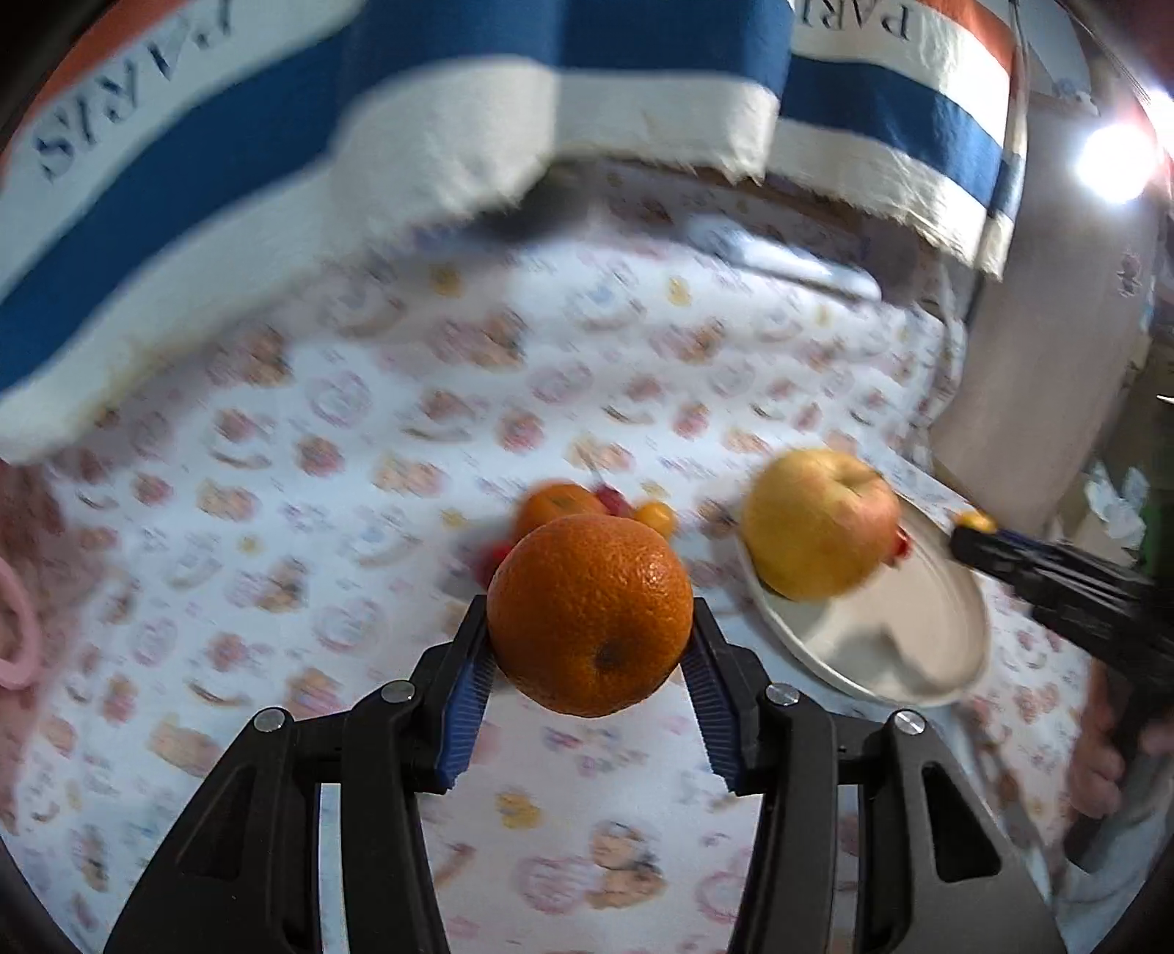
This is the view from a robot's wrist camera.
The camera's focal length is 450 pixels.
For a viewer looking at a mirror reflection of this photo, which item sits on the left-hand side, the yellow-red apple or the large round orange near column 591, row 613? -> the yellow-red apple
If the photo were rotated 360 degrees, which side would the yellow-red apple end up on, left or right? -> right
